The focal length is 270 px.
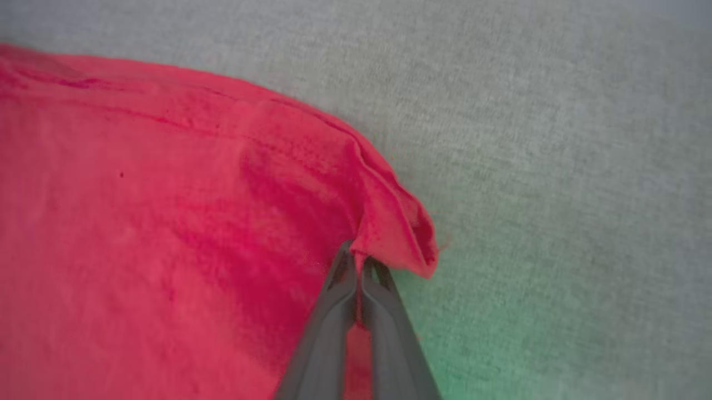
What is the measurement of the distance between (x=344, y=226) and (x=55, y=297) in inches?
4.66

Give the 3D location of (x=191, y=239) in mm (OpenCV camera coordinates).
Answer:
(-63, 15, 106)

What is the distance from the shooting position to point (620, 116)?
0.101m

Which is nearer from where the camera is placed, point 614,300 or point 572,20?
point 614,300

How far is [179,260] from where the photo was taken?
0.345 ft

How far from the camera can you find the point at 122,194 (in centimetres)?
11.0

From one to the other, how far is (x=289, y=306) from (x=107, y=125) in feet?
0.363

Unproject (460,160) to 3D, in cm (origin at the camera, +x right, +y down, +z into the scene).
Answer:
(3.8, -1.4, 10.0)

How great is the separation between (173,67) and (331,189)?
0.294ft

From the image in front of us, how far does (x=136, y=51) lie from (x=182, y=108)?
0.042 m

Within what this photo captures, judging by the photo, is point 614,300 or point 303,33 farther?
point 303,33

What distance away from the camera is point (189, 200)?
0.109m

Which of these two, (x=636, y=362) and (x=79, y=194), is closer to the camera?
(x=636, y=362)

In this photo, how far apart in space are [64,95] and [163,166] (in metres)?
0.064

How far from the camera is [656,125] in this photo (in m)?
0.100

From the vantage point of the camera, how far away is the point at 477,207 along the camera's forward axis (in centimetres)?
9.7

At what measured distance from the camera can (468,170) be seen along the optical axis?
0.099 meters

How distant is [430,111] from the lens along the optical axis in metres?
0.104

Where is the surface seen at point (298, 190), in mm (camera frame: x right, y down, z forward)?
(-21, -3, 106)

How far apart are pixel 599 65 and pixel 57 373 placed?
0.801 ft

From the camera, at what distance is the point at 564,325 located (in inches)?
3.59
